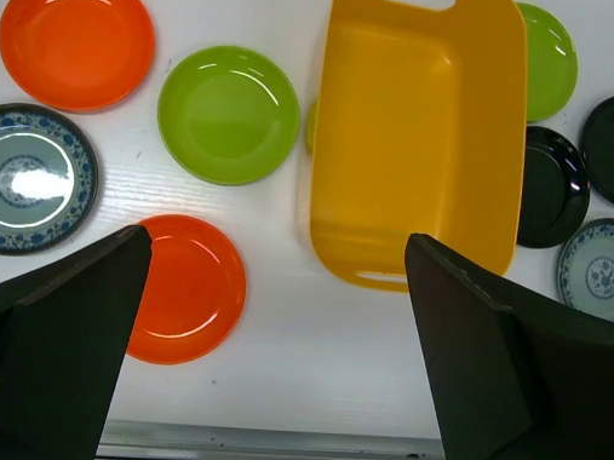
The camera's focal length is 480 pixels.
Reading the photo left to right like a line of English text, do you come to the patterned plate at pixel x=16, y=168 before or after the photo's centre? -> Before
To tow the patterned plate at pixel x=16, y=168 closer to the centre of the photo, which side of it should the rope be tied to, left or right? -> Right
